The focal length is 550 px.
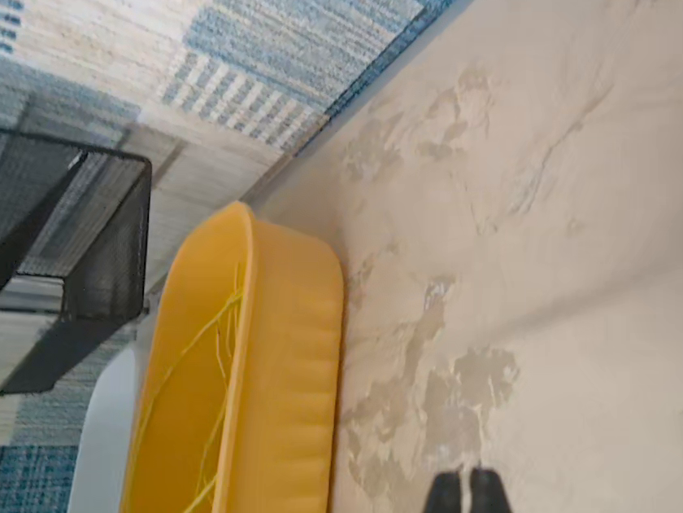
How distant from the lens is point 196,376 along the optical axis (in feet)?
1.419

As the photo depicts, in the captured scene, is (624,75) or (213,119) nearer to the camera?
(624,75)

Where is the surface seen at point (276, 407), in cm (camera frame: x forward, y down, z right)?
(29.8, 6.9, -2.8)

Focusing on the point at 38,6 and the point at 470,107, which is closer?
the point at 470,107

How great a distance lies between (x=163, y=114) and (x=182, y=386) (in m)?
0.196

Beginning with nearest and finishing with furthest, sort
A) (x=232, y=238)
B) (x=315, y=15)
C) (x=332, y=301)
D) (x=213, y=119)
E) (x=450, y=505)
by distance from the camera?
(x=450, y=505)
(x=332, y=301)
(x=315, y=15)
(x=232, y=238)
(x=213, y=119)

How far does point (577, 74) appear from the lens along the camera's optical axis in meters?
0.210

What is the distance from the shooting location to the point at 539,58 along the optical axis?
0.231 m

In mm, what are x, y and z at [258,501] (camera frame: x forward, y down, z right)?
(286, 106, -35)

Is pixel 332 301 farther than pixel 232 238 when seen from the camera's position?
No

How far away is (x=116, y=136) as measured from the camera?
0.501 meters

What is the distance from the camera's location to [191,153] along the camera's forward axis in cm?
51.5

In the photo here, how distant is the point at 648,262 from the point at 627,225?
1.5 centimetres

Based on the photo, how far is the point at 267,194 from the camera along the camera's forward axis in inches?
20.27

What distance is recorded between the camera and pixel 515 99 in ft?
0.787

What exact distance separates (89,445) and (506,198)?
18.51 inches

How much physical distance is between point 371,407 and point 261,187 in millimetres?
290

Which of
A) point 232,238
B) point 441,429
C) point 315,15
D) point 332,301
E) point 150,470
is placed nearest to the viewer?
point 441,429

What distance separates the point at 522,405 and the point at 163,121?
374 millimetres

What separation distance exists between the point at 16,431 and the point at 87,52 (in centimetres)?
51.7

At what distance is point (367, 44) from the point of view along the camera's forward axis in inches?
14.84

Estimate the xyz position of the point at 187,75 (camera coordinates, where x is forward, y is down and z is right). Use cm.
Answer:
(42.6, -12.6, -10.8)

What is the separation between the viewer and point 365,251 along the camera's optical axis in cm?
33.2
